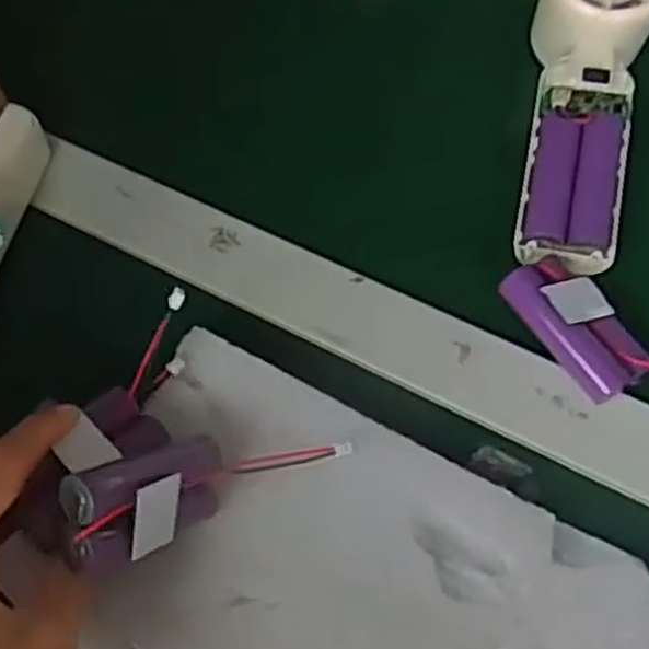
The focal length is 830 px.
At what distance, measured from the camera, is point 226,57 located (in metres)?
0.526

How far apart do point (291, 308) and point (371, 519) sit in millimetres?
106

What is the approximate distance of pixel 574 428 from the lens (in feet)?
1.184

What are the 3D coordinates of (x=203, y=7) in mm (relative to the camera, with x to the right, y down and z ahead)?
(-77, -198, 521)

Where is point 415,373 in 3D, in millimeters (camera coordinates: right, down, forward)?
(39, 22, 373)

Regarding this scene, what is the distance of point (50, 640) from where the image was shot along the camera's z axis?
26.1 cm

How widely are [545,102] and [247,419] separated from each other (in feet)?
0.690

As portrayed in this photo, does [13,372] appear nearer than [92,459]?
No

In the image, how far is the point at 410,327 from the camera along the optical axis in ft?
1.249

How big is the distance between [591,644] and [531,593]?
1.03 inches

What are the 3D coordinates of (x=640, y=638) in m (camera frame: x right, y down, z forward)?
(0.114, 0.114, 0.314)

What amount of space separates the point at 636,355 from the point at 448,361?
0.076 meters

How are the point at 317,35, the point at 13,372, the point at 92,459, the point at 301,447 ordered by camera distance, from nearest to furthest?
the point at 92,459 → the point at 301,447 → the point at 13,372 → the point at 317,35

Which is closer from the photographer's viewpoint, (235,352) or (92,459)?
(92,459)

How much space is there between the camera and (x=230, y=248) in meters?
0.402

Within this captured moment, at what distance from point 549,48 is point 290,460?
250 millimetres

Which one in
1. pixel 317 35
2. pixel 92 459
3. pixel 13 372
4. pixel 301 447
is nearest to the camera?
pixel 92 459

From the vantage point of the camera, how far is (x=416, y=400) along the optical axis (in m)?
0.366

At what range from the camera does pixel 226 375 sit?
1.156ft

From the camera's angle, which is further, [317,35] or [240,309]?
[317,35]

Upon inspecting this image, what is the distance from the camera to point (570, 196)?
0.396 metres

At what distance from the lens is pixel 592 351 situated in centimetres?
36.0

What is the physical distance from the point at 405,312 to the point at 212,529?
0.131 metres
